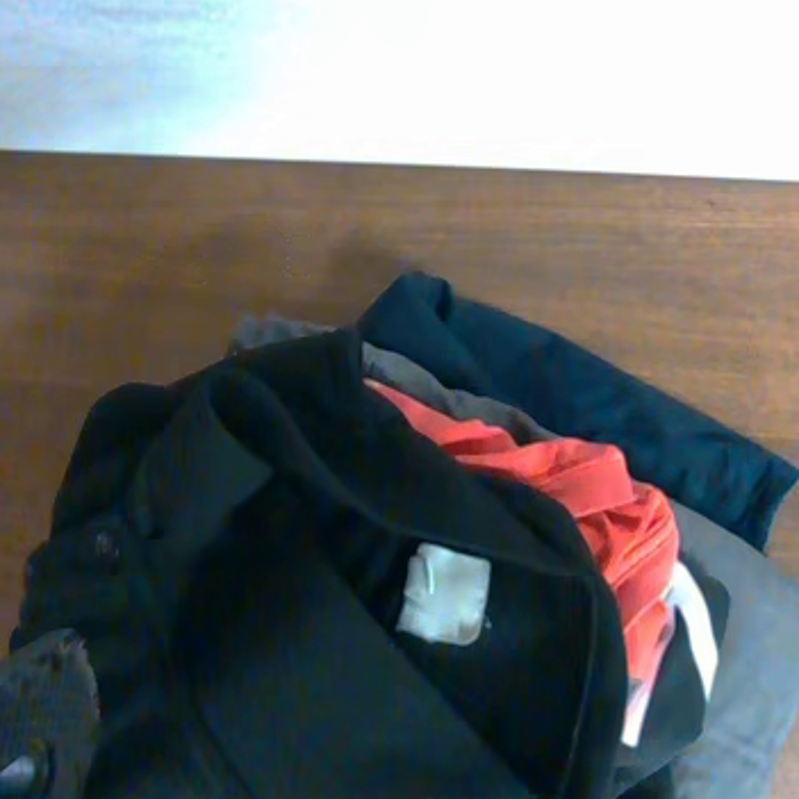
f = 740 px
- How far left/right must the TCP travel to sit in line with the dark cloth seen at (492,356)? Roughly is fine.
- 2 cm to the right
- Estimate the distance between the fingertips and the small white tag.
A: 7 cm
B: 14 cm
- B
- In the direction the gripper is pointing, how far off is the dark cloth seen at (492,356)?
A: 20 cm
B: 29 cm
- B
